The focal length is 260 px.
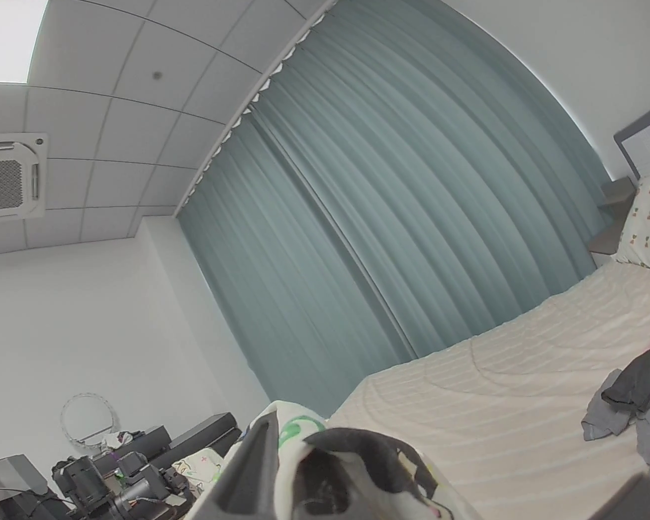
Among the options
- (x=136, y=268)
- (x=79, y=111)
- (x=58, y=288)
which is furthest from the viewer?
(x=136, y=268)

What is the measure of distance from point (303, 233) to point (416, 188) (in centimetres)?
91.2

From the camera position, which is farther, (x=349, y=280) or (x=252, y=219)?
(x=252, y=219)

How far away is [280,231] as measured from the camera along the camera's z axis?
85.82 inches

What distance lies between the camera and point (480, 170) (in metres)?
1.456

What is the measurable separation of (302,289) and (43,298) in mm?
2572

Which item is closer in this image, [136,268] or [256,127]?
[256,127]

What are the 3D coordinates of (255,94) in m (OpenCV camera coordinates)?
(-0.590, -1.567, 2.124)

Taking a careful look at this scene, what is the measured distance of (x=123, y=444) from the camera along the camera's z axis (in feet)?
4.139

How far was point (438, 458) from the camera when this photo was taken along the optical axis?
604mm

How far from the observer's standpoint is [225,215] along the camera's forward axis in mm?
2493

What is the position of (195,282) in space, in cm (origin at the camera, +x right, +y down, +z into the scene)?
(-144.2, 24.2, 261.7)

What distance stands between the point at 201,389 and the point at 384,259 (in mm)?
2221

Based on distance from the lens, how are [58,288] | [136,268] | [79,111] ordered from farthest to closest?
[136,268], [58,288], [79,111]

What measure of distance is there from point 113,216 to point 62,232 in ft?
1.959

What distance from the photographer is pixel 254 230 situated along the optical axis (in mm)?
2319

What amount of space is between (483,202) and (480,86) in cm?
73.9

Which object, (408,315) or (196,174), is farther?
(196,174)

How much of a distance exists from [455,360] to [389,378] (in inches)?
17.11

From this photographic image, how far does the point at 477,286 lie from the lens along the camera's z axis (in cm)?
152.9

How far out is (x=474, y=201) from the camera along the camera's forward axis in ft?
4.912

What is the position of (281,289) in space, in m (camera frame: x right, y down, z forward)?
(-0.383, 0.261, 2.237)

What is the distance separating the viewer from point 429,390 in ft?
3.436
